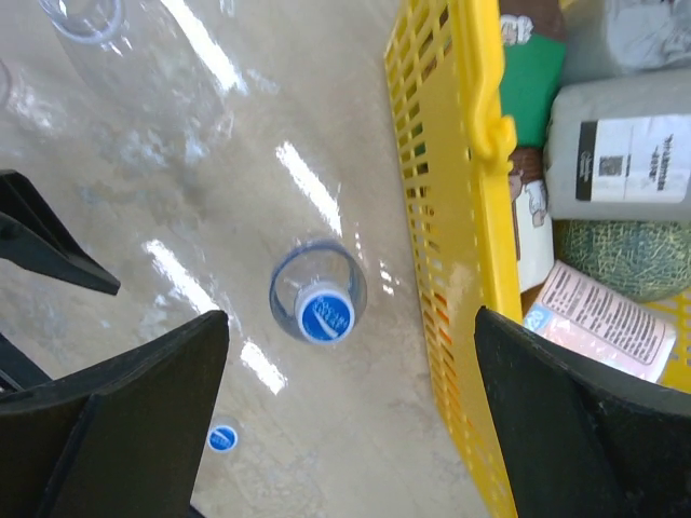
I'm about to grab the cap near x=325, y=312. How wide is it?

Roughly 2.8 centimetres.

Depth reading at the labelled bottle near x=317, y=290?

Roughly 21.4 centimetres.

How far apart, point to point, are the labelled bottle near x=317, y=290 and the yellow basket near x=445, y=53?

Roughly 15.3 centimetres.

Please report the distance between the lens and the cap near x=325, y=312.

Roughly 21.2 centimetres.

